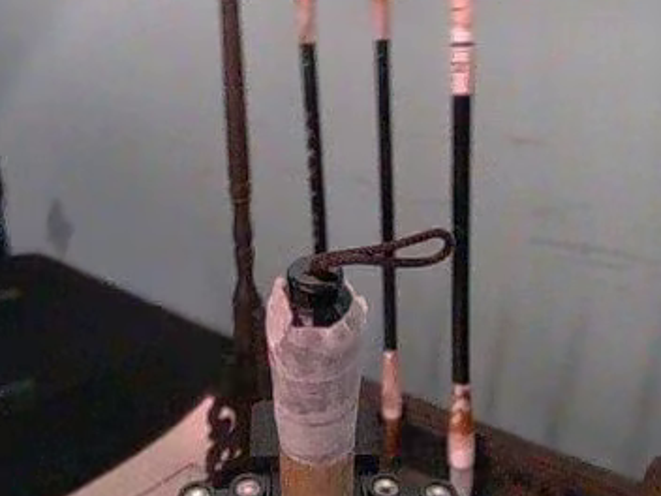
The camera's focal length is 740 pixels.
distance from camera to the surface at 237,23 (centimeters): 39.4
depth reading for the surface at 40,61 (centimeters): 80.1
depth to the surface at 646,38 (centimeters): 37.5
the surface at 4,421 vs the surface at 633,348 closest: surface at 633,348
